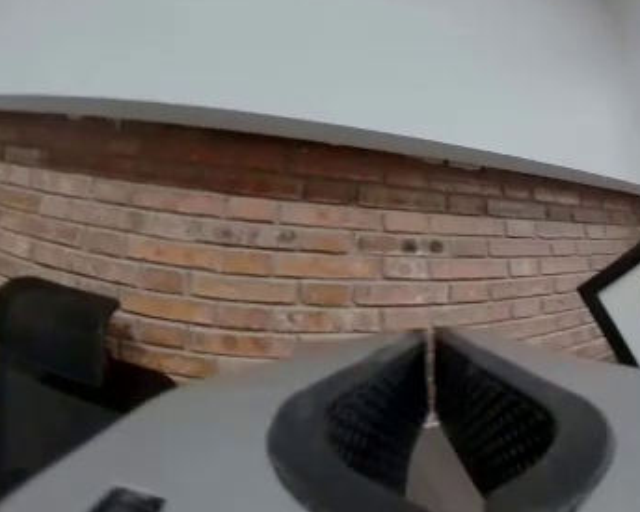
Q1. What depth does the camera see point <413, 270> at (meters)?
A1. 0.668 m

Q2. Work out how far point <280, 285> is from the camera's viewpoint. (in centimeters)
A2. 66.7 cm

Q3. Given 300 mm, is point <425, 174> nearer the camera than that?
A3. No

